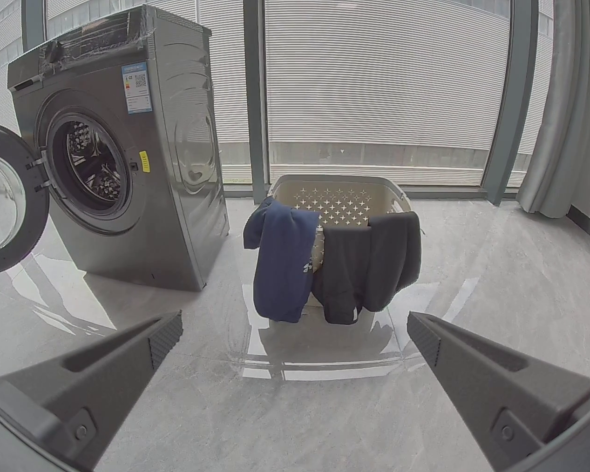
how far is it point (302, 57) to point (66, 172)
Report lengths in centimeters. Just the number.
113.1
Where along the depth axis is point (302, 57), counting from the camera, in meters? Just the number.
0.985
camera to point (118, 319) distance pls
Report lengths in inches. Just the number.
27.1
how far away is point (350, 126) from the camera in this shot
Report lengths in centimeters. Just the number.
120.3
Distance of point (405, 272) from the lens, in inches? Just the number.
24.3
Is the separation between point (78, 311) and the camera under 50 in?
yes
